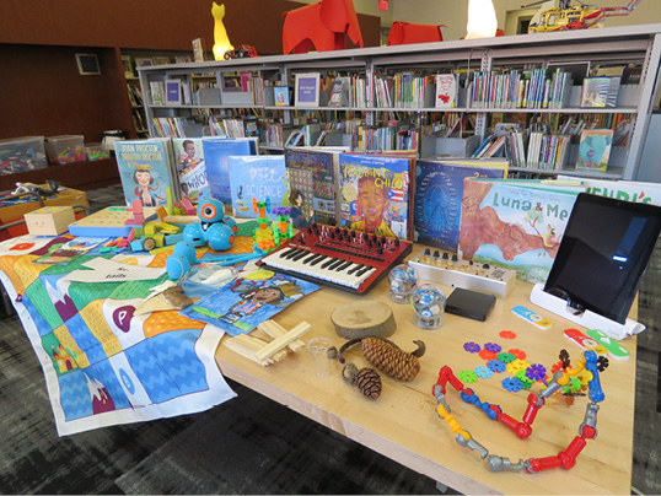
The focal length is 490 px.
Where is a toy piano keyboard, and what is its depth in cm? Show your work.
Pixel: (338, 257)
Edges: (259, 260), (406, 255)
Apparent size = √((406 - 259)² + (260 - 255)²) = 147 px
True size ≈ 36.4 cm
Distance from the camera = focal length · true size / apparent size = 490 · 36.4 / 147 = 121.3 cm
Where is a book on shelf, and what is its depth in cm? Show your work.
Pixel: (515, 224)
Edges: (460, 226), (568, 220)
Apparent size = √((568 - 460)² + (226 - 220)²) = 108 px
True size ≈ 25.2 cm
Distance from the camera = focal length · true size / apparent size = 490 · 25.2 / 108 = 114.3 cm
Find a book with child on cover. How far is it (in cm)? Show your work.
Pixel: (376, 193)
Edges: (360, 154), (393, 236)
Apparent size = √((393 - 360)² + (236 - 154)²) = 88 px
True size ≈ 23.9 cm
Distance from the camera = focal length · true size / apparent size = 490 · 23.9 / 88 = 133.1 cm
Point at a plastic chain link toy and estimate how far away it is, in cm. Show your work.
Pixel: (527, 418)
Edges: (442, 419), (596, 414)
Apparent size = √((596 - 442)² + (419 - 414)²) = 154 px
True size ≈ 23.7 cm
Distance from the camera = focal length · true size / apparent size = 490 · 23.7 / 154 = 75.4 cm
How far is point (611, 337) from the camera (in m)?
0.956
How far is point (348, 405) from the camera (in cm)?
83.9
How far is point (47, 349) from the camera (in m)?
1.515
